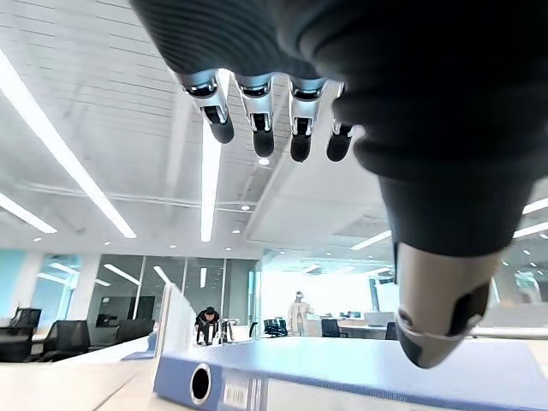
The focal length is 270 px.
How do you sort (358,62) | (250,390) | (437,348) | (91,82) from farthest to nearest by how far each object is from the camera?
(91,82) > (250,390) > (437,348) > (358,62)

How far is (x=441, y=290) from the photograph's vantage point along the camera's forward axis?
2.79 inches

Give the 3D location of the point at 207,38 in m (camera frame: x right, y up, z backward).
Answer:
(-0.019, 0.048, -0.072)

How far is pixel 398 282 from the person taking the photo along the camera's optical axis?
8.1cm

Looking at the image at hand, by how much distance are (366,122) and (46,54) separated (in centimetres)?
277.2

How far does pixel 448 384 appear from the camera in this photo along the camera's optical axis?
0.501 ft

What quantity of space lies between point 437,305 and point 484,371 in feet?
0.570

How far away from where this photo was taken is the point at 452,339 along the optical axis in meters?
0.080

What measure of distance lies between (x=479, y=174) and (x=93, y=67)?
2.791 metres

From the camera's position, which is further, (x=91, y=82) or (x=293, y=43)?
(x=91, y=82)

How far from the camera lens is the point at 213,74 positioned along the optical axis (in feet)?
0.316

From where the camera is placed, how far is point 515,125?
0.048 metres

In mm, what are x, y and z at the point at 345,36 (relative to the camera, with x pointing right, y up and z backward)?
(13, 36, -53)

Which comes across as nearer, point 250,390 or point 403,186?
point 403,186

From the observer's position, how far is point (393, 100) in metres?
0.054

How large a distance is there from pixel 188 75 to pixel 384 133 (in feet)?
0.222

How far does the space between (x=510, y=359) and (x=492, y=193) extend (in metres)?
0.279

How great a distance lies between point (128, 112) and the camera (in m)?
2.581

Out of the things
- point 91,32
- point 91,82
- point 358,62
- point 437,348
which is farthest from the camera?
point 91,82

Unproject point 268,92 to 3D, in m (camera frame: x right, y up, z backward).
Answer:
(-0.006, 0.067, -0.142)

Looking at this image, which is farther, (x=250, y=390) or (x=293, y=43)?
(x=250, y=390)

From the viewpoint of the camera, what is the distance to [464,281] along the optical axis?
6.8 centimetres
